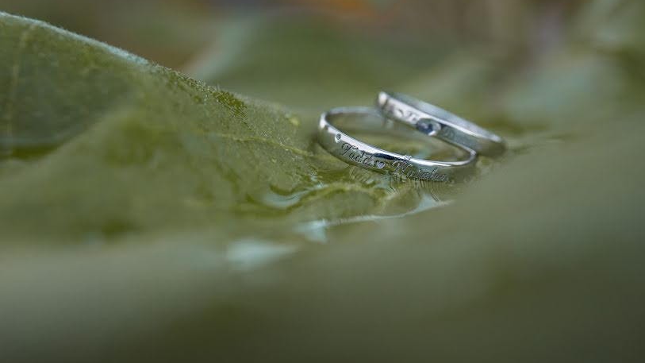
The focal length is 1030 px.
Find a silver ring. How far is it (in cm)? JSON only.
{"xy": [381, 155], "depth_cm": 14.2}
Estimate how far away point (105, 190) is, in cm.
10.4
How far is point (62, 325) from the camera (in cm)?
9.0
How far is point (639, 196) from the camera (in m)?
0.097
